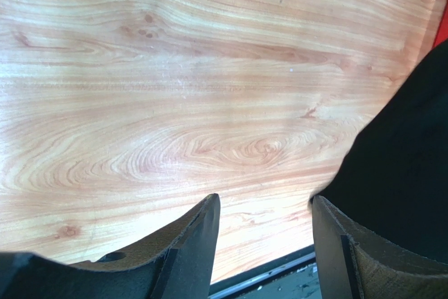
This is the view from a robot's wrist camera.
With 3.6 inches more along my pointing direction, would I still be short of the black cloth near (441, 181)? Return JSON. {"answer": false}
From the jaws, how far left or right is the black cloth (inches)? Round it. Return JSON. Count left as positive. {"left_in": -5}
